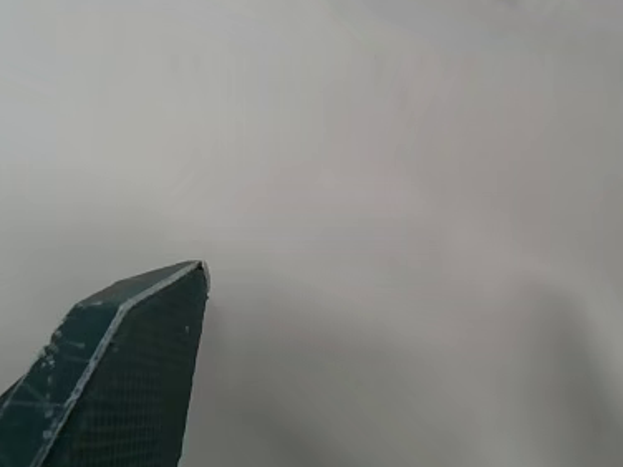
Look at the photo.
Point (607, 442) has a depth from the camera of 100 mm.
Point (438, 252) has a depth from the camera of 123 mm.
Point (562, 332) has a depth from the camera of 112 mm.
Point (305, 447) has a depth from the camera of 101 mm.
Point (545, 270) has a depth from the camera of 120 mm.
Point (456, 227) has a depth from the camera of 127 mm.
